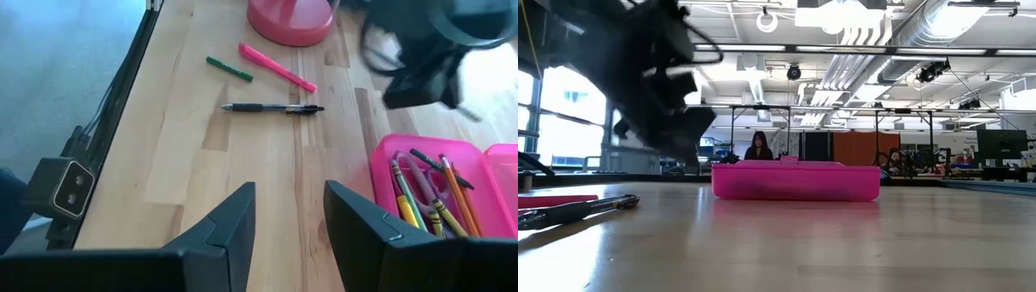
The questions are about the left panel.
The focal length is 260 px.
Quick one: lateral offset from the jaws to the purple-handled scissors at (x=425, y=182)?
0.188 m right.
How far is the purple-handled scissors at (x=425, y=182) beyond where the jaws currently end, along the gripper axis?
About 0.189 m.
